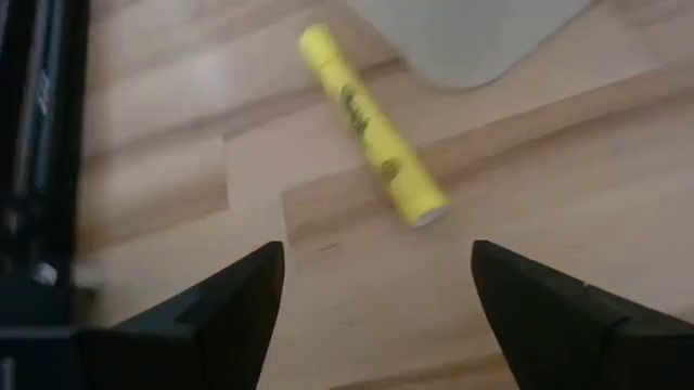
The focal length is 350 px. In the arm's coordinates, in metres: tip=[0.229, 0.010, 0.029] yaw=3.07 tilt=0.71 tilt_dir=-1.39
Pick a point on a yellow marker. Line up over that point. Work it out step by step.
Yellow marker: pixel (420, 200)
Where the gripper would land: (395, 275)
Offset right in the picture ≈ 0.012 m
Offset up in the picture ≈ 0.028 m
Picture right, in the arm's axes = (cos(yaw), sin(yaw)) = (cos(3.07), sin(3.07)) = (-0.997, 0.072)
Picture up, in the arm's axes = (-sin(yaw), cos(yaw)) = (-0.072, -0.997)
Move = offset right * picture right + offset up * picture up = 0.012 * (-0.997, 0.072) + 0.028 * (-0.072, -0.997) = (-0.014, -0.027) m
New position = tip + move = (0.229, 0.010) + (-0.014, -0.027) = (0.215, -0.017) m
Length of the move = sqrt((-0.014)^2 + (-0.027)^2) = 0.030 m
Lined up before moving (within 0.02 m)? 0.030 >= 0.02, so no
